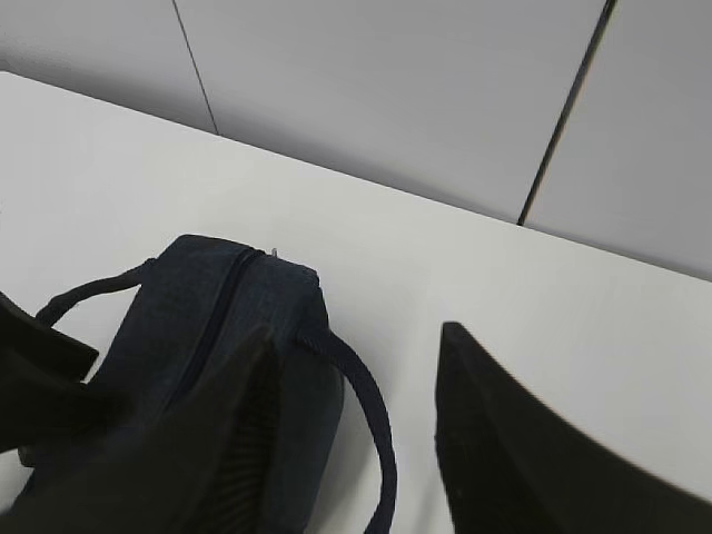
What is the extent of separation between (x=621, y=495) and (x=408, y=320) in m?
0.445

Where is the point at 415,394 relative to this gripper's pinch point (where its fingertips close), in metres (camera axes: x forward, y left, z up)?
(0.349, -0.050, -0.102)

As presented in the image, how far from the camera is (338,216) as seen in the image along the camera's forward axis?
0.565 metres

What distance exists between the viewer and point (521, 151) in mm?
481

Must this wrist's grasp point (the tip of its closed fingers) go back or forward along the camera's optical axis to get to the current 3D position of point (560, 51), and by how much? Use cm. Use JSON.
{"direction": "forward", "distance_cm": 26.4}

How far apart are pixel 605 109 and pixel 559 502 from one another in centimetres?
40.6

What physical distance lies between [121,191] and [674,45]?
20.55 inches

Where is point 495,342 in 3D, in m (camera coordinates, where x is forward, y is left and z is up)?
(0.490, -0.123, -0.086)

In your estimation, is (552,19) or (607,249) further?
(607,249)

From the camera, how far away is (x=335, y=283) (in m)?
0.527

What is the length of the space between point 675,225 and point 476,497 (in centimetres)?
47.3

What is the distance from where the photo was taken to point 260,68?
534 millimetres

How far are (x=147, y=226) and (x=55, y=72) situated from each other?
0.982ft

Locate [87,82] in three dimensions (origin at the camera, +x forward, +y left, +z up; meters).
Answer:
(0.695, 0.342, 0.207)

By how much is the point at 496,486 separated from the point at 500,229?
49.1 centimetres

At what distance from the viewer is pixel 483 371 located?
0.313ft

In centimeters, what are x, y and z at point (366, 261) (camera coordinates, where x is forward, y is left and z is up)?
(53.7, -0.8, -1.5)

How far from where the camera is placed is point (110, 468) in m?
0.069

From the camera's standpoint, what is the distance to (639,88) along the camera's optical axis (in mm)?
384

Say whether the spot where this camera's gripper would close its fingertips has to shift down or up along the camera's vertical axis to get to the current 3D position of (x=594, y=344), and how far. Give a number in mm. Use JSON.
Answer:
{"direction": "down", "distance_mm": 61}

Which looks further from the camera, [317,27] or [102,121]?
[102,121]

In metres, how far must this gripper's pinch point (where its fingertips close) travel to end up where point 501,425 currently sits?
0.048

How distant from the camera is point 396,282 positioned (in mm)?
524

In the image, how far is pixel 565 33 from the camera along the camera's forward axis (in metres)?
0.372
